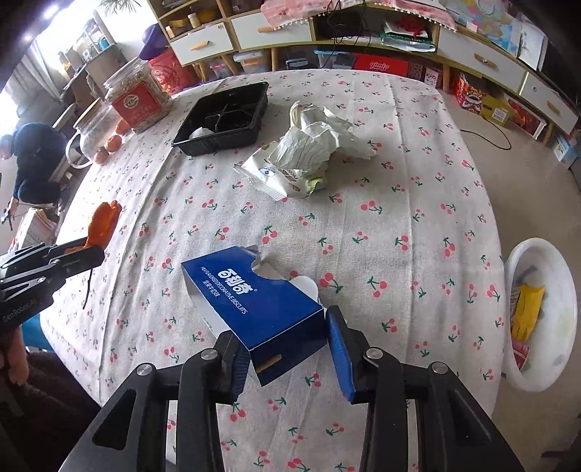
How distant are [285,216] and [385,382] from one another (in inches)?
6.25

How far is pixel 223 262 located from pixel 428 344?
0.527 ft

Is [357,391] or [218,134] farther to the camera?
[218,134]

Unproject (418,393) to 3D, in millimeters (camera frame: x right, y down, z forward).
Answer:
(46, 50, 60)

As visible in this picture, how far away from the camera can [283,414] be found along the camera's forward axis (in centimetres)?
13.6

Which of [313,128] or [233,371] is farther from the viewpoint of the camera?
[313,128]

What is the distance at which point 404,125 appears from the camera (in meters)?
0.211

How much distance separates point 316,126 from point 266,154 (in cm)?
6.3

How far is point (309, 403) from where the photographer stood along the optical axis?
5.38 inches

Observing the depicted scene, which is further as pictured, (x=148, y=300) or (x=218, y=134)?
(x=218, y=134)

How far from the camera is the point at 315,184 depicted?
18.9cm

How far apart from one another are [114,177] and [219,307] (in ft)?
1.208

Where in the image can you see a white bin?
(545, 312)

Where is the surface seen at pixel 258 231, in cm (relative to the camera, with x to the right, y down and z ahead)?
(-2.9, -2.1, 19.4)

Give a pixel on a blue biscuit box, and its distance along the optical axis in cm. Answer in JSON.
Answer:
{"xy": [251, 294], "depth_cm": 12.0}

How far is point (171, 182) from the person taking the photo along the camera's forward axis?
0.794ft

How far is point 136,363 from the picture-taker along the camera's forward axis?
0.167 metres

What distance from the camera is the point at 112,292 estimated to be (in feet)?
0.647

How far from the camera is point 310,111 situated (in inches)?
6.57
